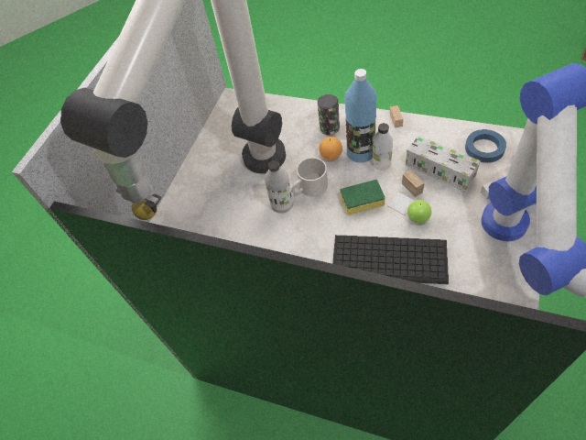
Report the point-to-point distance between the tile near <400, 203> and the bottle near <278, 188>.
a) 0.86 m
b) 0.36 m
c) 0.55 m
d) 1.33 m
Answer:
b) 0.36 m
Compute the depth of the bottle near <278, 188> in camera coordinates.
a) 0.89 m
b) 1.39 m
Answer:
b) 1.39 m
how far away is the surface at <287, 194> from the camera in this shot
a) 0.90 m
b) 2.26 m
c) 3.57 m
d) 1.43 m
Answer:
d) 1.43 m
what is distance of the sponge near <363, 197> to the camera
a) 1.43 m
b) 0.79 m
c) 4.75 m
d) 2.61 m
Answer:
a) 1.43 m
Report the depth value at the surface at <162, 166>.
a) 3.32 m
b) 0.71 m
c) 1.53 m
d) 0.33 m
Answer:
c) 1.53 m
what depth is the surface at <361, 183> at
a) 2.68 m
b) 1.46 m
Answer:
b) 1.46 m
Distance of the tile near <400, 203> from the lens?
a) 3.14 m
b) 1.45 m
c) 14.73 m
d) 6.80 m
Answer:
b) 1.45 m
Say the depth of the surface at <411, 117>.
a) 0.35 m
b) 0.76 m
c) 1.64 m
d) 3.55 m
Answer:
c) 1.64 m
